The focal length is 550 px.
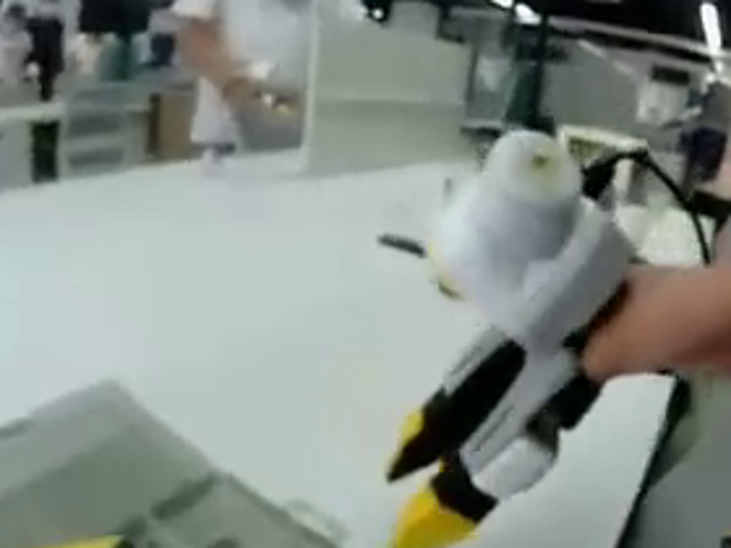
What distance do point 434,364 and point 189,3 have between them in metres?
1.303

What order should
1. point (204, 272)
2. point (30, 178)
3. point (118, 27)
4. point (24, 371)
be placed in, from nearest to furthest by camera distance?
point (24, 371)
point (204, 272)
point (30, 178)
point (118, 27)

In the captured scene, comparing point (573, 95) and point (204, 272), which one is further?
point (573, 95)

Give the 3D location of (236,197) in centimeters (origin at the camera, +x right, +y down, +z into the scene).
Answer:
(-24.7, -14.7, 103.3)

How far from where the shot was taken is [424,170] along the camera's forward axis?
1.505 metres

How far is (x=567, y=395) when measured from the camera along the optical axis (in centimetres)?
22.0

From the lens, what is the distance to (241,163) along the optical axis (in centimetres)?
140.4

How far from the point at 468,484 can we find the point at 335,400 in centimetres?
20.9

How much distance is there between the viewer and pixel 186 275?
64.3 centimetres

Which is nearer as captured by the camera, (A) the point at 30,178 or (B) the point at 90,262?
(B) the point at 90,262

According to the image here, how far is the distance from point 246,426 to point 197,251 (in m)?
0.393

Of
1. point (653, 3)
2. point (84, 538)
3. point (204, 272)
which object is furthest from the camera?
point (653, 3)

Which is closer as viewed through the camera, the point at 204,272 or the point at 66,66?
the point at 204,272

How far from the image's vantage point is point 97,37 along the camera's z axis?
324.2 cm

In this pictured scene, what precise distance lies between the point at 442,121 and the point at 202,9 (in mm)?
766

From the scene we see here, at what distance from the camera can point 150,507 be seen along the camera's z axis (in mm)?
251

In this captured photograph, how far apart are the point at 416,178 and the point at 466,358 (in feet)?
3.650

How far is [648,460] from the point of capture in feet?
1.234

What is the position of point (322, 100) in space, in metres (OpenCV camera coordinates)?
(-0.099, -0.380, 1.175)

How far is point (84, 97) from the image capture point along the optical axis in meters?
2.688

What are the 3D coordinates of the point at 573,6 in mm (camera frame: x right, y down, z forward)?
(1941, -2637, 4675)

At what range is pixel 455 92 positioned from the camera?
1597 millimetres

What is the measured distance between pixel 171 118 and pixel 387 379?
3.914m
